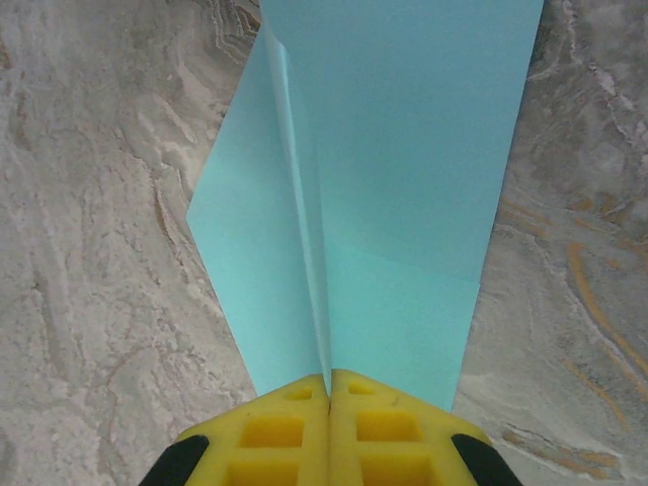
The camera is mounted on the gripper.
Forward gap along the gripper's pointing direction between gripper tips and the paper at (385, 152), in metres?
0.053 metres

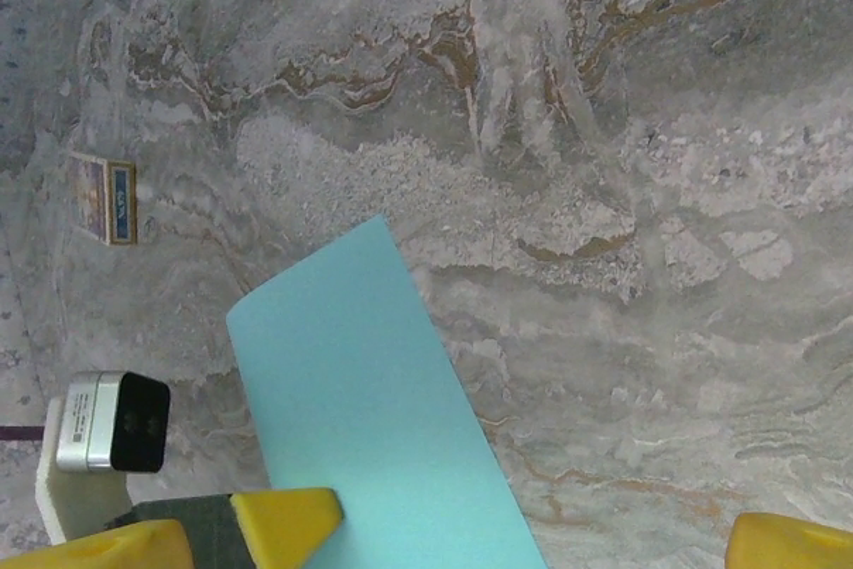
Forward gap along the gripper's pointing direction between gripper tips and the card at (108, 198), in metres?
0.322 metres

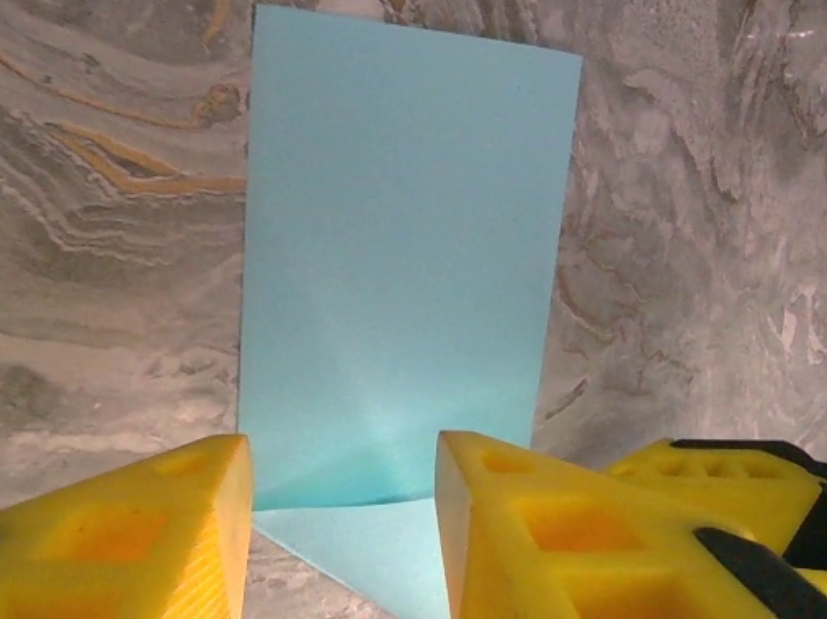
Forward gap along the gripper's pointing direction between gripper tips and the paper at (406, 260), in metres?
0.061 metres

